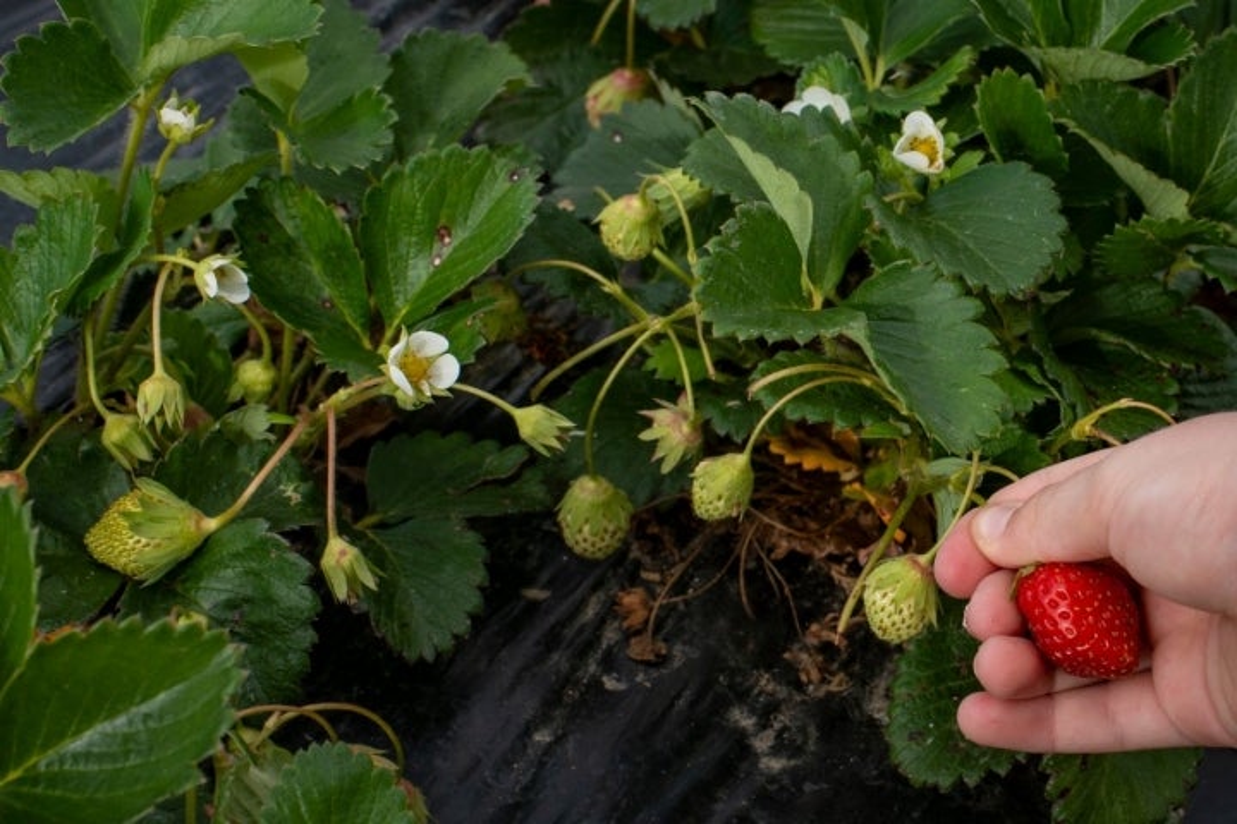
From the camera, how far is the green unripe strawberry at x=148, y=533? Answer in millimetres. 549 millimetres.
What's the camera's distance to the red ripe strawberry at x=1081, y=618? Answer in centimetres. 53.2 centimetres.
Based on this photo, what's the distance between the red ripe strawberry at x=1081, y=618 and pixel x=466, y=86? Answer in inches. 10.4 inches.
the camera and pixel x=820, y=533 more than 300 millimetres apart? Yes.
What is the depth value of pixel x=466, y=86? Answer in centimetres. 66.6 centimetres.
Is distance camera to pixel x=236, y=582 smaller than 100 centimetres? Yes.
